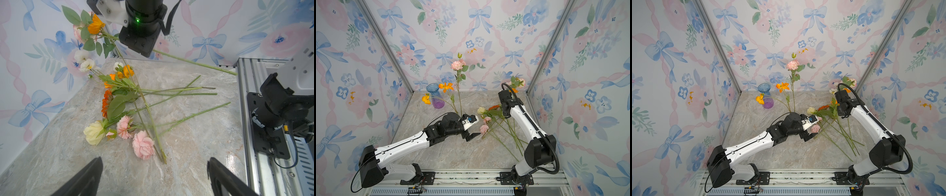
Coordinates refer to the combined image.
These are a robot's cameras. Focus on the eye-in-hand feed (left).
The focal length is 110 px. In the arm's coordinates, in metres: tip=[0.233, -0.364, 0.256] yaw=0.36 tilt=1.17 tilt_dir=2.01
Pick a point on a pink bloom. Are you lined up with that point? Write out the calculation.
Pink bloom: pixel (143, 146)
Spot straight below the gripper: (170, 187)
Error right in the picture: about -0.061 m
Error up in the picture: about 0.082 m
Picture right, in the arm's axes = (cos(yaw), sin(yaw)) = (cos(0.36), sin(0.36)) = (0.936, 0.352)
Picture up, in the arm's axes = (-sin(yaw), cos(yaw)) = (-0.352, 0.936)
Move = error right * picture right + error up * picture up = -0.061 * (0.936, 0.352) + 0.082 * (-0.352, 0.936) = (-0.086, 0.055) m
Target = tip + move = (0.233, -0.364) + (-0.086, 0.055) = (0.147, -0.309) m
Distance to move = sqrt((-0.086)^2 + 0.055^2) = 0.102 m
Lined up (within 0.02 m)? 0.102 >= 0.02, so no
